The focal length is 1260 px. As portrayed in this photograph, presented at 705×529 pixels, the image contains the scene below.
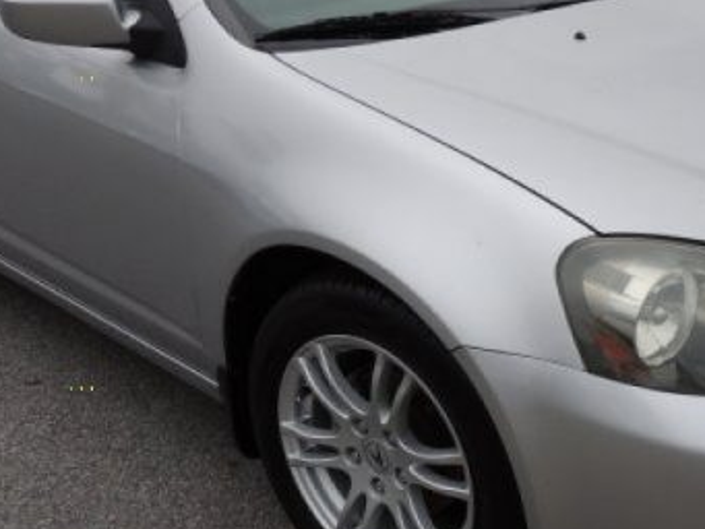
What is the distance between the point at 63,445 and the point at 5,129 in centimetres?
82

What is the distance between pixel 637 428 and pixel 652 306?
194 millimetres

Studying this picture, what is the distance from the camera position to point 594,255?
1.99m

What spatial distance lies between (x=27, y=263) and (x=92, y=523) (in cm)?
83

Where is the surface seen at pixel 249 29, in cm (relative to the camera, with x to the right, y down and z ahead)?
(-21, -48, 263)

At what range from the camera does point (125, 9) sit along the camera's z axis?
279cm

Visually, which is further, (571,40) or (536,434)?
(571,40)

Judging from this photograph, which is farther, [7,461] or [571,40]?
[7,461]

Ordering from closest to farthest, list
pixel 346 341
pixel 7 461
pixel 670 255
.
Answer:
1. pixel 670 255
2. pixel 346 341
3. pixel 7 461

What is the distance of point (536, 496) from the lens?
2.05 m

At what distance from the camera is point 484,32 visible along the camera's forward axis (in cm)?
266

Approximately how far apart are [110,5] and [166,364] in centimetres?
85

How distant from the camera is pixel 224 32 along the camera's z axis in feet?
8.63

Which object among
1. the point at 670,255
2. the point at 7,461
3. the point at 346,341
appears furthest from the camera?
the point at 7,461

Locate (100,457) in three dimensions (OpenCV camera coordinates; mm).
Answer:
(-634, 491, 3280)

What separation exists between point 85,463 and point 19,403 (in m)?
0.46

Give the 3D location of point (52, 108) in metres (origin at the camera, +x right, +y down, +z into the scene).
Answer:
(-0.70, -0.37, 3.08)

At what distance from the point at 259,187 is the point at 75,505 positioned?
41.6 inches

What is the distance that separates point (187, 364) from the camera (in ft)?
9.58

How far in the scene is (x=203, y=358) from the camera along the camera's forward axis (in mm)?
2830

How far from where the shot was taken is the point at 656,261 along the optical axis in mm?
1969

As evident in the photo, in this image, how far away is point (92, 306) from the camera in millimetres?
3248
